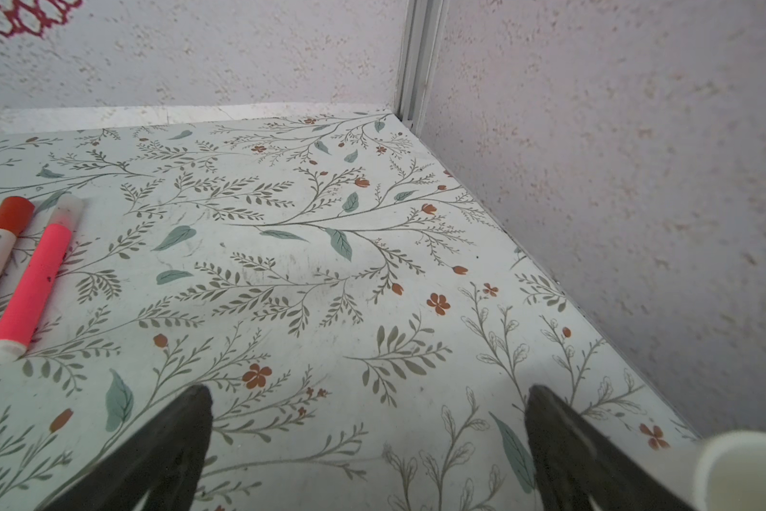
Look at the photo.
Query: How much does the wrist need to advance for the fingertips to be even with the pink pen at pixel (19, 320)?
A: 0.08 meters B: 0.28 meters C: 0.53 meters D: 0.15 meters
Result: A
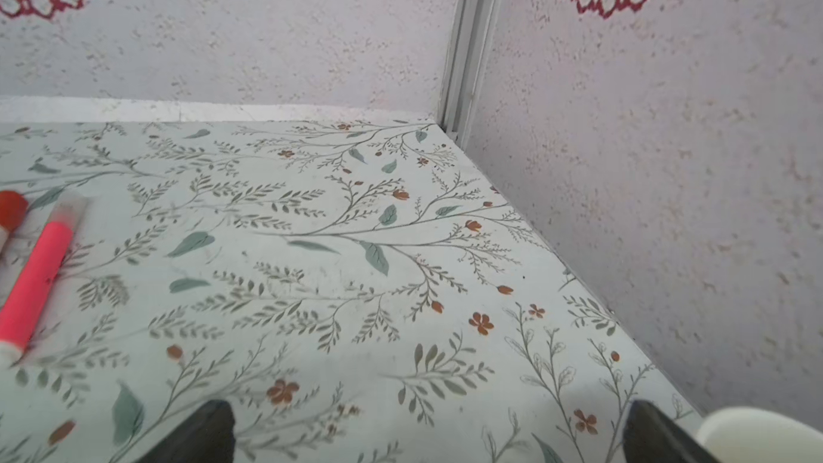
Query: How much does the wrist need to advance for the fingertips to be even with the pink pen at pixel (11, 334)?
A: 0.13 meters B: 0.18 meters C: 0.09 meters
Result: C
